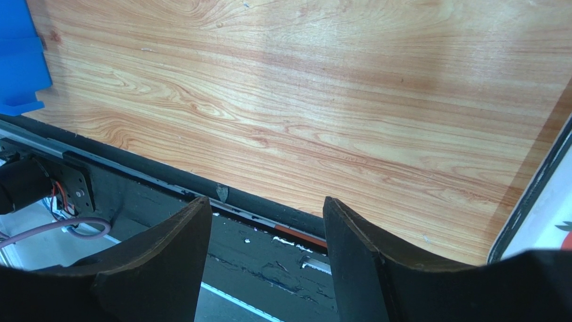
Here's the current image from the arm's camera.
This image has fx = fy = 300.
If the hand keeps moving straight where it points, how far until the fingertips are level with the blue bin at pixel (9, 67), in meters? About 0.198 meters
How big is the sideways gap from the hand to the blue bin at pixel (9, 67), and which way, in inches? Left 10.6 inches
